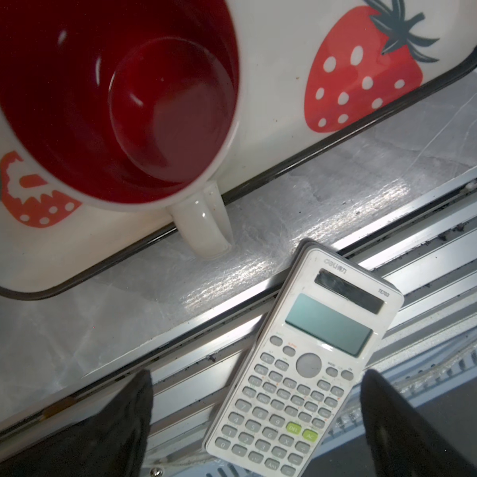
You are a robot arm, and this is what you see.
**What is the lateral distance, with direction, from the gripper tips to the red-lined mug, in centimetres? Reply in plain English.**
Seen from the wrist camera, the red-lined mug is offset from the fingertips by 8 cm left.

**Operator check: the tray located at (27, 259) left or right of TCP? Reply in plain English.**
Relative to the gripper, the tray is on the left.

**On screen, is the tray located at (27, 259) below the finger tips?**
No.

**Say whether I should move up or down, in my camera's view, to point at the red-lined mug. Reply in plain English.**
For pointing at the red-lined mug, the required shift in the wrist image is up.

